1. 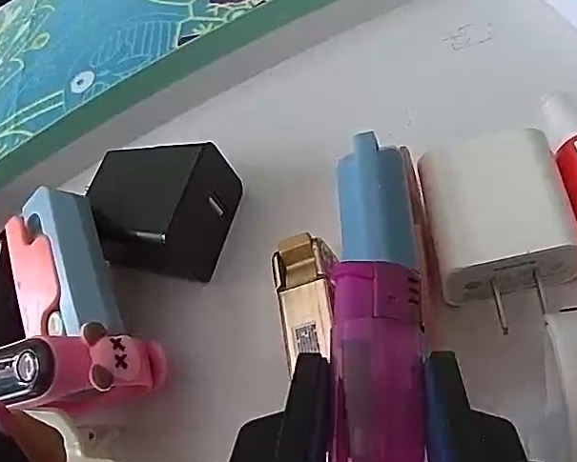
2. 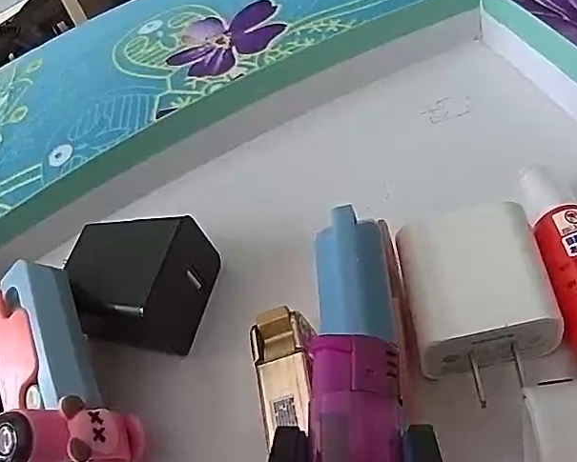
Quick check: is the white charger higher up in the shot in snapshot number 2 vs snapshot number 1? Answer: no
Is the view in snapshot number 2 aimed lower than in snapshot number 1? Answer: no
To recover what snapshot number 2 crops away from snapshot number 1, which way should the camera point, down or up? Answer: down
